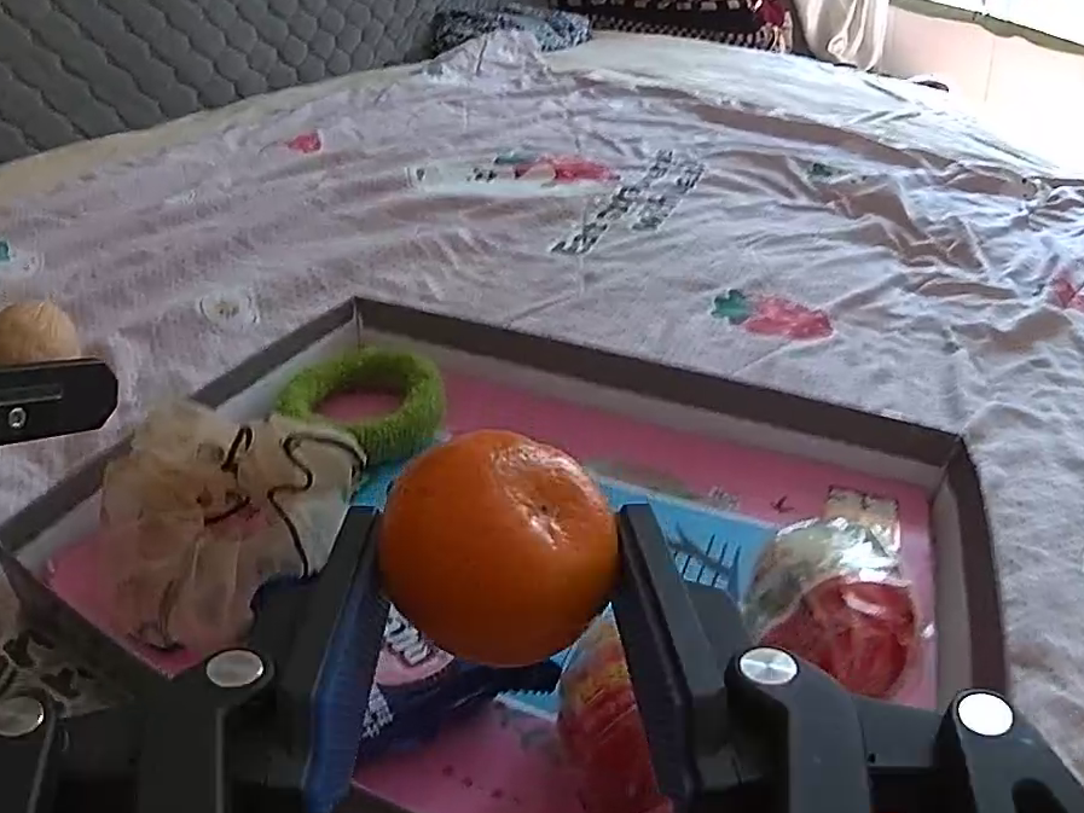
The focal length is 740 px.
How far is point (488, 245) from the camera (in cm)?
50.2
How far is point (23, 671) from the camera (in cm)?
18.6
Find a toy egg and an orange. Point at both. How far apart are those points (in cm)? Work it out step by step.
Toy egg: at (30, 332), depth ≈ 16.6 cm
Orange: at (494, 539), depth ≈ 9.9 cm
Gap in the image plane ≈ 12.6 cm
Depth gap = 16.6 − 9.9 = 6.7 cm
Total distance = √(gap in the image plane² + depth gap²) = √(12.6² + 6.7²) = 14.3 cm
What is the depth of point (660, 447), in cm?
31.3
